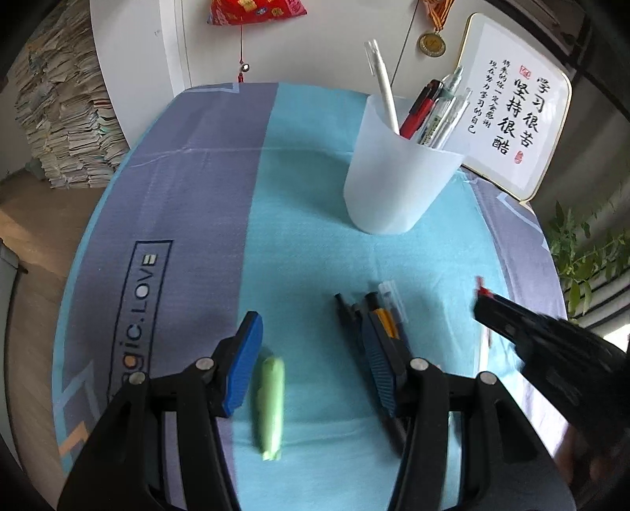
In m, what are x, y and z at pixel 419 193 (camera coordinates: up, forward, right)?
(0.043, 0.151, 0.070)

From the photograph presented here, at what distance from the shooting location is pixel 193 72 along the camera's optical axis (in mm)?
424

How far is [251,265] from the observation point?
0.171 m

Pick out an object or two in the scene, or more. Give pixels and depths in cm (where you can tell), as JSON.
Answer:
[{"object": "red ornament", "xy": [252, 10]}, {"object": "frosted white cup", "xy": [398, 184], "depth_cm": 14.5}, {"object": "green highlighter", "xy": [270, 400], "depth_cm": 12.2}, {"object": "framed calligraphy board", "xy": [516, 102]}]

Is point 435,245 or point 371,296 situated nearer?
point 371,296

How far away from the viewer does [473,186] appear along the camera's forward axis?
0.252 meters

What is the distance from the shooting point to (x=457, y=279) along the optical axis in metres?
0.189

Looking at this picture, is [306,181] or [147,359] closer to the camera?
[147,359]

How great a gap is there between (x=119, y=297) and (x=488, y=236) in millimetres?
360

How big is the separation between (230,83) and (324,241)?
0.335 meters

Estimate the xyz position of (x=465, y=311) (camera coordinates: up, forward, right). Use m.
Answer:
(-0.047, 0.176, 0.128)

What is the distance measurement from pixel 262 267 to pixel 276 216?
47 millimetres

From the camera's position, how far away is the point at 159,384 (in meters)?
0.064

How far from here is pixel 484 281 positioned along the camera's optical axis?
19.2 cm

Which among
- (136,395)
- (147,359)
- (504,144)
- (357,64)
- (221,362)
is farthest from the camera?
(357,64)

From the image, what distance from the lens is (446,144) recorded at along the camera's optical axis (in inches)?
5.92

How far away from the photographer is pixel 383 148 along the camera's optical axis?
0.130 meters

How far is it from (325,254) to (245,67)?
435mm
